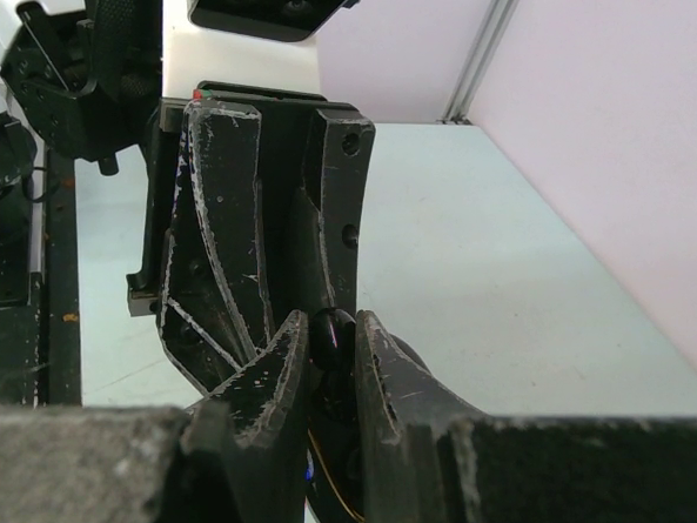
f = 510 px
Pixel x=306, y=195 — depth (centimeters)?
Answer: 18.1 cm
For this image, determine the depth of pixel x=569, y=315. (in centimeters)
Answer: 66.5 cm
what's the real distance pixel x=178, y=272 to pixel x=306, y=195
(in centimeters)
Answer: 5.3 cm
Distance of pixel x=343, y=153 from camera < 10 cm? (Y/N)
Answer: N
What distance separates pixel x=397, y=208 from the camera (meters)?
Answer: 0.732 m
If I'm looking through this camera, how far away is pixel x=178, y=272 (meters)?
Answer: 0.180 m
